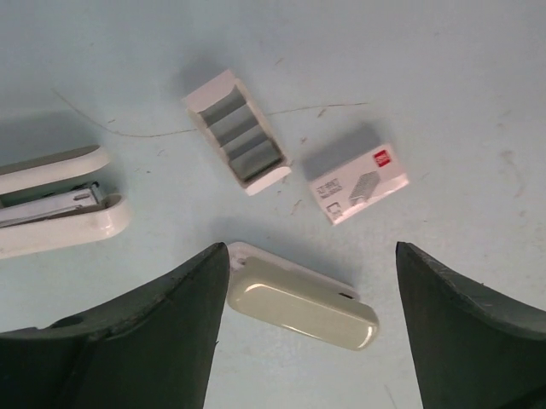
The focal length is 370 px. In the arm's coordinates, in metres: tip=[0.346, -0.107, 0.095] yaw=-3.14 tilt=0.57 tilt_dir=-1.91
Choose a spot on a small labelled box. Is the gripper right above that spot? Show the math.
Small labelled box: at (370, 176)
Going straight down, the gripper lands at: (284, 187)
Error right in the image ~ 0.049 m
Error up in the image ~ 0.009 m
Image right, in the arm's axes = (cos(yaw), sin(yaw)) = (cos(-3.14), sin(-3.14)) = (-1.000, -0.002)
Image up, in the arm's axes = (-sin(yaw), cos(yaw)) = (0.002, -1.000)
Move = error right * image right + error up * image up = 0.049 * (-1.000, -0.002) + 0.009 * (0.002, -1.000) = (-0.049, -0.009) m
Goal = tip + move = (0.346, -0.107) + (-0.049, -0.009) = (0.297, -0.116) m
Length of the move = sqrt((-0.049)**2 + (-0.009)**2) = 0.050 m
Lined up (within 0.02 m)? 0.050 >= 0.02, so no
